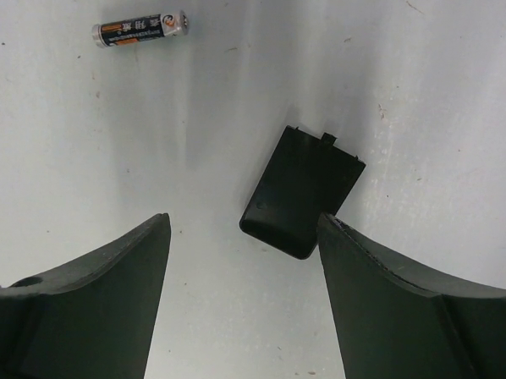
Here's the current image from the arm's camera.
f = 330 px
Operator: The silvery-grey battery at (151, 27) sits on which side of the fingers, left or right?
Robot: left
